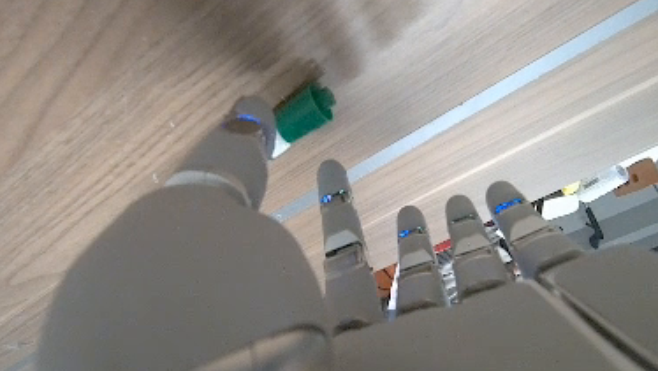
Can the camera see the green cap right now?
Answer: Yes.
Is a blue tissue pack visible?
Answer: No.
